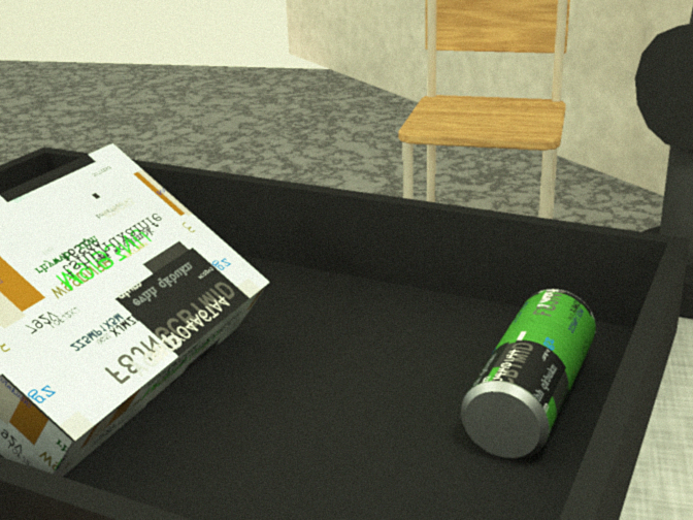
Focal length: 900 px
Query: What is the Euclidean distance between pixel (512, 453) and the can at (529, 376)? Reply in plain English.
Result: It comes to 47 mm.
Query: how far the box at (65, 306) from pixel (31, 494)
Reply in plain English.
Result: About 156 mm, straight-line.
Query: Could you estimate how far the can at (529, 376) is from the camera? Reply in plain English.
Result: It's roughly 522 mm from the lens.
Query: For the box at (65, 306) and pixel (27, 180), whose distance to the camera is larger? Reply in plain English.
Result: Pixel (27, 180) is the farther one.
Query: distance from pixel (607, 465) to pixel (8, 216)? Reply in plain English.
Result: Best guess: 388 mm.
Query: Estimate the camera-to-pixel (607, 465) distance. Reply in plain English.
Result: Estimated at 414 mm.
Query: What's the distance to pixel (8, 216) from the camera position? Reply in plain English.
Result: It's 572 mm away.
